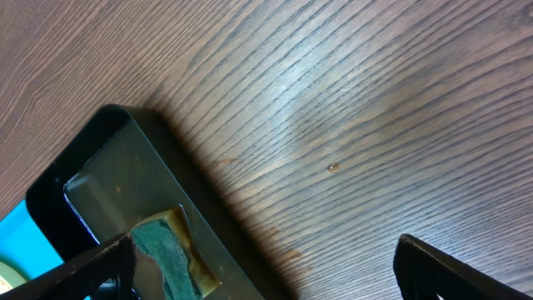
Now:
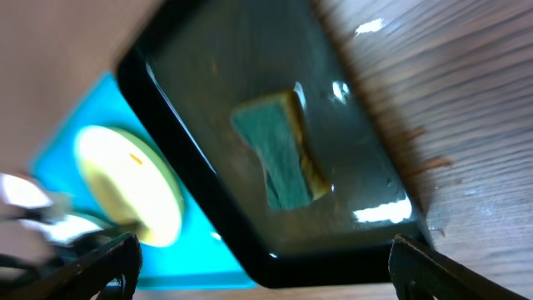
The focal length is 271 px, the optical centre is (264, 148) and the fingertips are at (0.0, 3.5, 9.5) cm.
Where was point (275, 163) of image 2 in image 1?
[166, 268]
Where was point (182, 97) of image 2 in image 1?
[92, 212]
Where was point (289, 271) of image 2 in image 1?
out of view
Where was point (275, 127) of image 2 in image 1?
[163, 238]
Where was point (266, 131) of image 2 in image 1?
[156, 241]
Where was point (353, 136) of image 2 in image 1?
[228, 239]
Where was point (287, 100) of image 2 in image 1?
[171, 215]
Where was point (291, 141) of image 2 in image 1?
[179, 248]
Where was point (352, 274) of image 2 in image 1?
out of view
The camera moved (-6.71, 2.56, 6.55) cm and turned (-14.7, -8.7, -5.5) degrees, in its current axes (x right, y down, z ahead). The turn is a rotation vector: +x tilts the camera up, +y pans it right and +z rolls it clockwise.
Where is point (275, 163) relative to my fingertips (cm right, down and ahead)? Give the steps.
In image 1: (166, 268)
Lens distortion: small
Corrected for the turn = (166, 268) rotated by (14.7, 8.7, 5.5) degrees = (209, 182)
Parallax in x = 209 - 275 = -66 px
Pixels from centre = 209 - 264 = -55 px
Depth = (focal length * move right - pixels from centre * move ahead) / parallax = (271 * (-6.71) - (-55) * 6.55) / (-66) = (-1818.41 - (-360.25)) / (-66) = -1458.16 / (-66) = 22.1 cm
Right of the camera = (x - centre x) * depth / focal length = (275 - 264) * 22.1 / 271 = 0.9 cm
Down from the camera = (y - centre y) * depth / focal length = (163 - 148) * 22.1 / 271 = 1.2 cm
Offset = (right, down, depth) - fingertips = (0.9, 1.2, 22.1) - (0.0, 3.5, 9.5) = (0.9, -2.3, 12.6) cm
Between the fingers? no
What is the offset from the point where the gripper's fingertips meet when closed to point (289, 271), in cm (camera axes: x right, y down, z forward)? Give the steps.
In image 1: out of view, so can't triangulate
Depth by eye ~ 30.3 cm
Right of the camera = (x - centre x) * depth / focal length = (289 - 264) * 30.3 / 271 = 2.8 cm
Down from the camera = (y - centre y) * depth / focal length = (271 - 148) * 30.3 / 271 = 13.8 cm
Offset = (right, down, depth) - fingertips = (2.8, 13.8, 30.3) - (0.0, 3.5, 9.5) = (2.8, 10.3, 20.8) cm
Between the fingers? no
